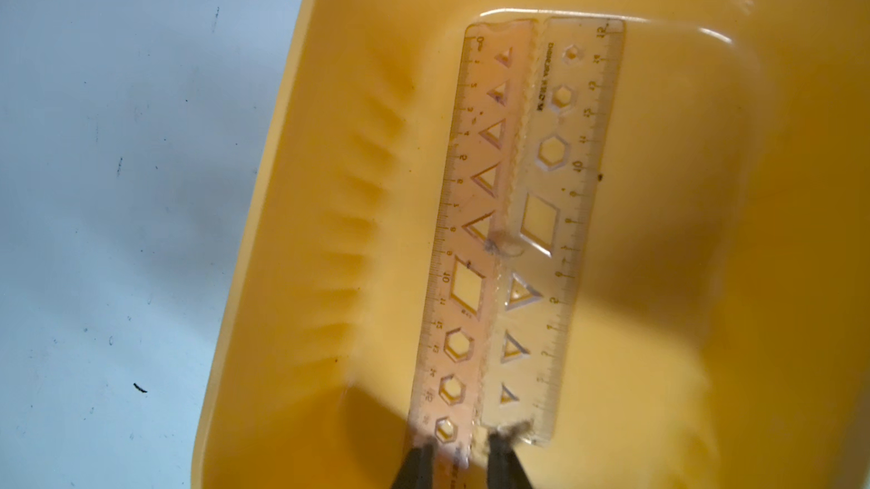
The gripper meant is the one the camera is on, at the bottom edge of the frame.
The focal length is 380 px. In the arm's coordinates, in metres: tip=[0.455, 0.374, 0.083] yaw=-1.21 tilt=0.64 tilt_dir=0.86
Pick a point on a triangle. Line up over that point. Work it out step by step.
Triangle: at (493, 134)
Spot straight below the gripper: (507, 399)
Error right in the image: about -0.003 m
Error up in the image: about 0.102 m
Image right, in the arm's axes = (cos(yaw), sin(yaw)) = (cos(-1.21), sin(-1.21)) = (0.353, -0.936)
Image up, in the arm's axes = (-sin(yaw), cos(yaw)) = (0.936, 0.353)
Move = error right * image right + error up * image up = -0.003 * (0.353, -0.936) + 0.102 * (0.936, 0.353) = (0.094, 0.039) m
Target = tip + move = (0.455, 0.374) + (0.094, 0.039) = (0.549, 0.413) m
Length of the move = sqrt(0.094^2 + 0.039^2) = 0.102 m
Lined up before the move (within 0.02 m)? 0.102 >= 0.02, so no
